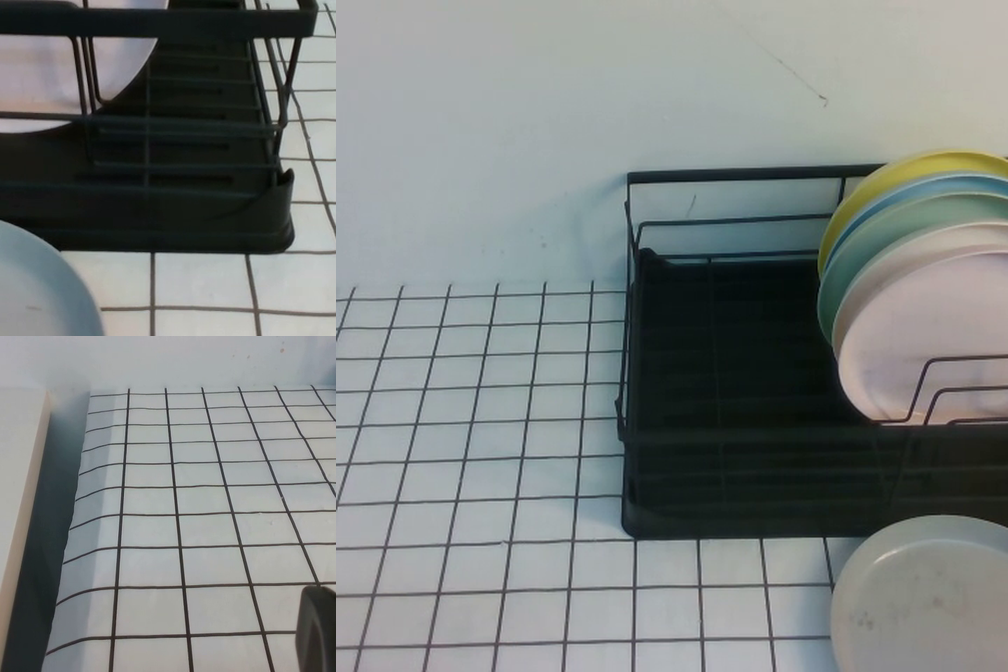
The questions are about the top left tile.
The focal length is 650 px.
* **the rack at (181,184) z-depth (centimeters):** 31.4
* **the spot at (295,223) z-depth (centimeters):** 31.3
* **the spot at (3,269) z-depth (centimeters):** 27.7
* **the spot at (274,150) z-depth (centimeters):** 31.7
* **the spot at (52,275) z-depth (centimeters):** 26.9
